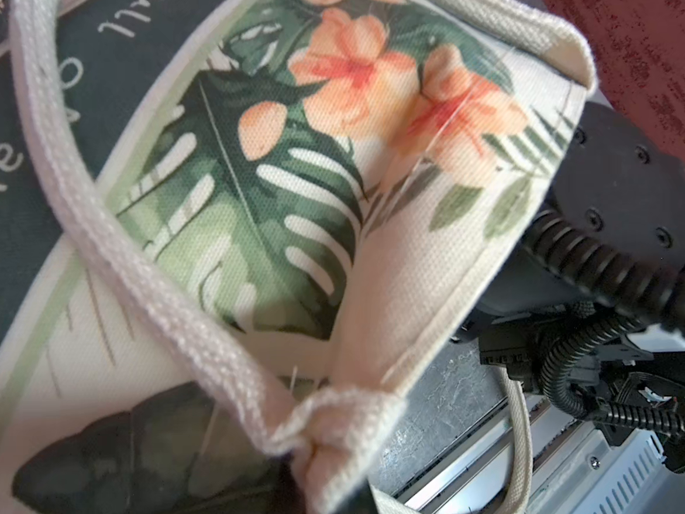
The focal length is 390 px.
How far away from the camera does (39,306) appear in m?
0.094

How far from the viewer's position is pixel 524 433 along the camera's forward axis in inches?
14.48

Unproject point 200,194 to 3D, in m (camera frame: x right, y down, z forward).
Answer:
(-0.038, -0.016, 0.102)

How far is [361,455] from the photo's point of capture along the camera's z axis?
0.249 ft

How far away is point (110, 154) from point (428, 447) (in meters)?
0.314

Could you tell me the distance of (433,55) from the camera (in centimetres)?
11.0

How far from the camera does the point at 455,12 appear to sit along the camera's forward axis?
0.396 ft

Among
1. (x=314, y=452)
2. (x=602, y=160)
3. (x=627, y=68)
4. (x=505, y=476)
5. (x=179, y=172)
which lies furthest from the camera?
(x=627, y=68)

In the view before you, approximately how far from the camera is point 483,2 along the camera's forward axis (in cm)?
11.8

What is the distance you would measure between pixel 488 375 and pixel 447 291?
320 millimetres

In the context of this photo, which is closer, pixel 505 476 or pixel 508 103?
pixel 508 103

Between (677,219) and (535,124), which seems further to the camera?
(677,219)

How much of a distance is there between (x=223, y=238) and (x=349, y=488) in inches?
2.36

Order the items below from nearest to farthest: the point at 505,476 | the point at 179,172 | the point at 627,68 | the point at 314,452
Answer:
the point at 314,452, the point at 179,172, the point at 505,476, the point at 627,68

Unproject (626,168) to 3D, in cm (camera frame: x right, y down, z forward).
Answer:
(9.0, -2.7, 13.0)

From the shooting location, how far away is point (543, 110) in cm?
10.7

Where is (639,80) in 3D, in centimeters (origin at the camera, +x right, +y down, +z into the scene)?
(46.5, -26.3, 63.2)

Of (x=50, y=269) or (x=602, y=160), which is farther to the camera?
(x=602, y=160)

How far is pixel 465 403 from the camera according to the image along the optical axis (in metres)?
0.360

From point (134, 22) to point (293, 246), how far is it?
0.083 metres

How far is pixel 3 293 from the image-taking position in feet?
0.310

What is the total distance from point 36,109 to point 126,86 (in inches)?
0.92

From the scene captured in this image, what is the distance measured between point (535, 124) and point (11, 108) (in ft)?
0.481
